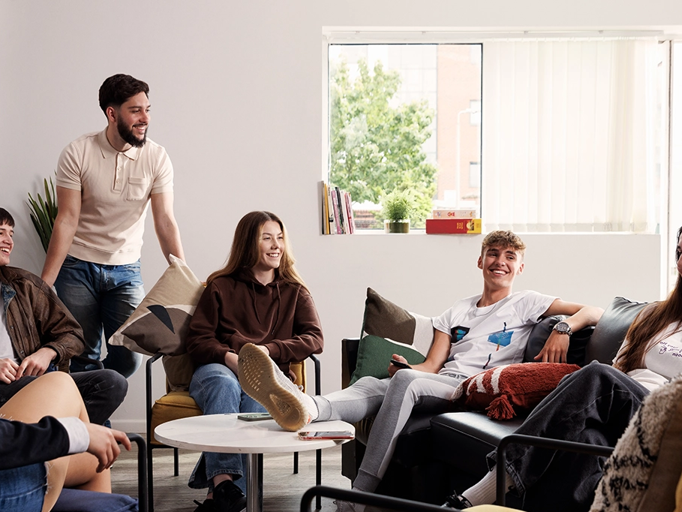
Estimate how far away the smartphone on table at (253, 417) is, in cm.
261.5
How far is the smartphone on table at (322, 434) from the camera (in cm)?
233.6
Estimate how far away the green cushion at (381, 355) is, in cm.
339.5
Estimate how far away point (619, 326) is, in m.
3.105
